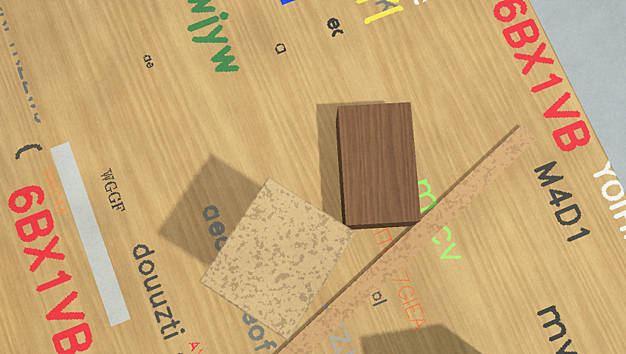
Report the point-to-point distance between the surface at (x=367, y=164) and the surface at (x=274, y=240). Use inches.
4.4
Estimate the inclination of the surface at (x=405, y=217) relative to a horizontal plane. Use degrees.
0
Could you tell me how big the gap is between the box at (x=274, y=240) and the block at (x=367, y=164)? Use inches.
0.3
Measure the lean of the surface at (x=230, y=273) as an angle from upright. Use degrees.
90
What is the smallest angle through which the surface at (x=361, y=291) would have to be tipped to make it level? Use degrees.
0
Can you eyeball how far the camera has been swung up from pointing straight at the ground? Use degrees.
9
